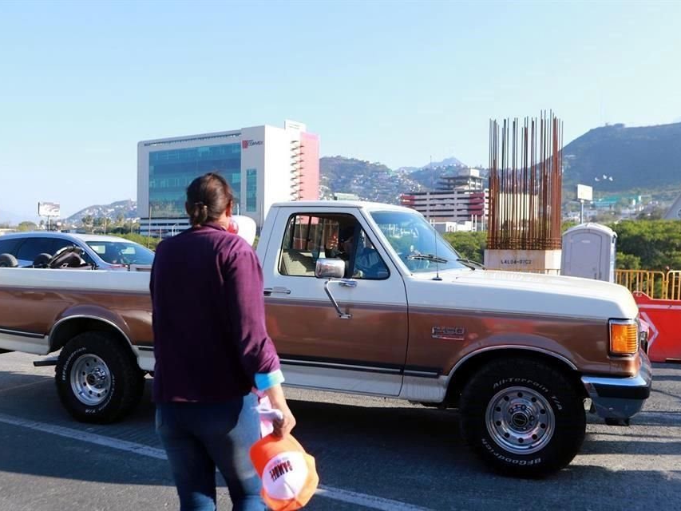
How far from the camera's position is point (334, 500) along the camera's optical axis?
171 inches

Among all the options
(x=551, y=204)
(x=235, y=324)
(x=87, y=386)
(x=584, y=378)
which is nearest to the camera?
(x=235, y=324)

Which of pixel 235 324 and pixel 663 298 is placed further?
pixel 663 298

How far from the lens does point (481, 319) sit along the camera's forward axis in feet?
15.8

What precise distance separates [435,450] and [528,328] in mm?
1406

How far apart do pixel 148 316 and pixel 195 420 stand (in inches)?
134

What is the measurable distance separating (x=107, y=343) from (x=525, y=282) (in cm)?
368

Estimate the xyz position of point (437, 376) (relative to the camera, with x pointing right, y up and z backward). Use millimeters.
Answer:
(734, -912, -4957)

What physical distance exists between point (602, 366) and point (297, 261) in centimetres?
251

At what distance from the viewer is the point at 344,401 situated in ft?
23.3

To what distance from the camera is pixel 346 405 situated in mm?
6926

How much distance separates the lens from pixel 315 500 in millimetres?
4352

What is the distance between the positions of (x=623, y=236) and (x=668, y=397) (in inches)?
825

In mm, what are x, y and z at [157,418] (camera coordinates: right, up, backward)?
(-755, -674, -2715)

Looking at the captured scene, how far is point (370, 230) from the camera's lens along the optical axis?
5.32 meters

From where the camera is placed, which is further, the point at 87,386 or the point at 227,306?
the point at 87,386

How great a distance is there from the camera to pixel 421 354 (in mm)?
4996

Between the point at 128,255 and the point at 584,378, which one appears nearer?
the point at 584,378

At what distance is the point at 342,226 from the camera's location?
18.1 feet

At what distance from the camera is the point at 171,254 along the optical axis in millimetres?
2612

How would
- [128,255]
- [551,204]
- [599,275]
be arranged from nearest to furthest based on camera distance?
[128,255] → [599,275] → [551,204]

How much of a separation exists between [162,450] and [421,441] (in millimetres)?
2162

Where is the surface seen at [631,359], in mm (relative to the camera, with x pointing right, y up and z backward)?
(2027, -725, -4573)
